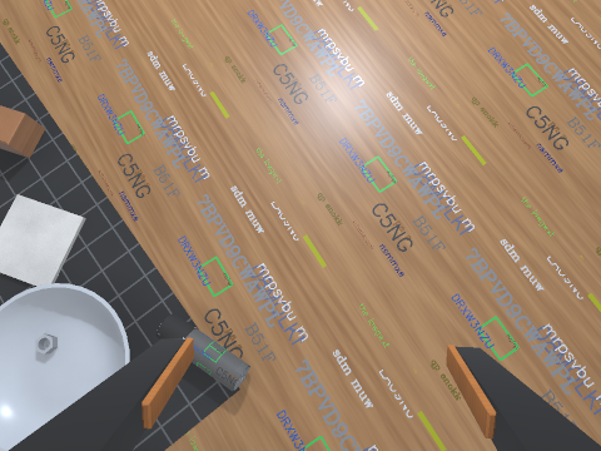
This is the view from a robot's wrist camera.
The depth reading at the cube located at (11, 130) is 15.0 in.
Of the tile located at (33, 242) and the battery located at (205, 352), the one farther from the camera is the tile.
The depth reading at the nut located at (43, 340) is 14.1 in.
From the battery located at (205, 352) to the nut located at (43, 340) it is 5.1 in.
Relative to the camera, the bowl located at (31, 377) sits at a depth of 13.9 in.
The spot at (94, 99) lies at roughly 16.4 in from the camera.
